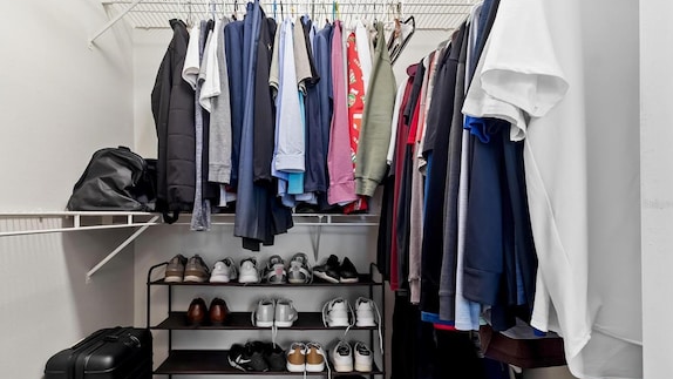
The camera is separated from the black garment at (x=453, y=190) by 1.1 m.
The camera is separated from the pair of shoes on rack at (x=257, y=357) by 1.8 m.
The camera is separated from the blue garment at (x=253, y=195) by 1.5 m.
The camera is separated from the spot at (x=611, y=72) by 0.9 m.
